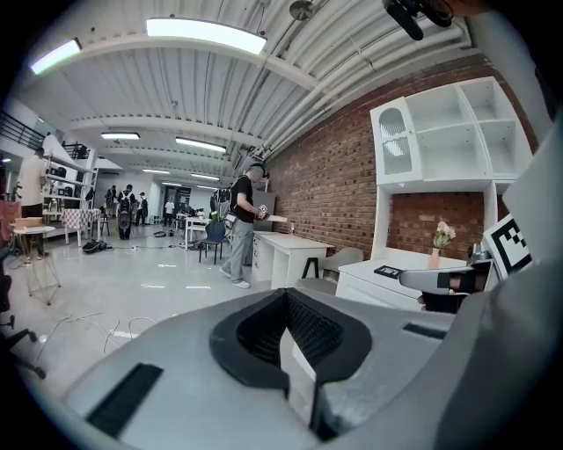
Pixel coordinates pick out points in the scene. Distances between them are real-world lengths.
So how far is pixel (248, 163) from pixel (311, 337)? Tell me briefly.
distance from pixel (248, 163) to pixel (311, 337) is roughly 416 cm
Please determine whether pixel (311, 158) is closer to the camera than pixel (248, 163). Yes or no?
yes
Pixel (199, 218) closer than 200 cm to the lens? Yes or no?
no
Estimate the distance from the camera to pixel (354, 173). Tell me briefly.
Pixel (354, 173) appears at a camera distance of 125 cm.
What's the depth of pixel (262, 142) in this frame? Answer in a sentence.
From where the picture was taken, pixel (262, 142) is about 291 cm away.
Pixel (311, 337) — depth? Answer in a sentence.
From the viewpoint of this photo, pixel (311, 337) is 7 cm away.
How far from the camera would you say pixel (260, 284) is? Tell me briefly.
Along the camera's viewing axis, pixel (260, 284) is 181 cm out.
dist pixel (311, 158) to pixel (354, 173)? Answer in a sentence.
Taking depth into account, pixel (311, 158) and pixel (354, 173) are 82 cm apart.
